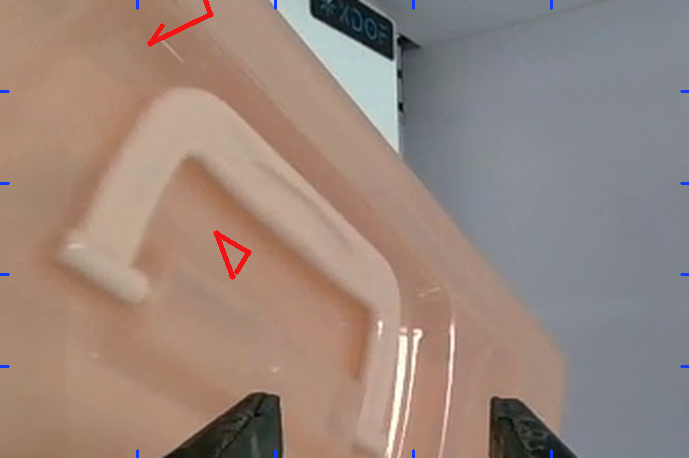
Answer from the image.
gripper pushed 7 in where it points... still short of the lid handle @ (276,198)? No
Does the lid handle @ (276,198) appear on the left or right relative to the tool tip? Left
